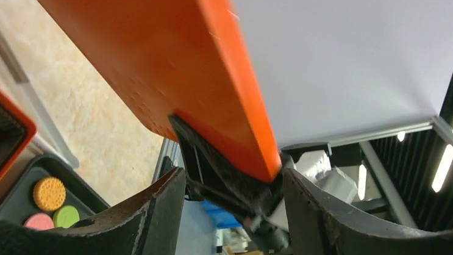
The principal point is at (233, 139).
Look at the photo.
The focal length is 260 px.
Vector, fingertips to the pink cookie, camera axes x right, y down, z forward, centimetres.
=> (-26.8, 9.5, 21.1)
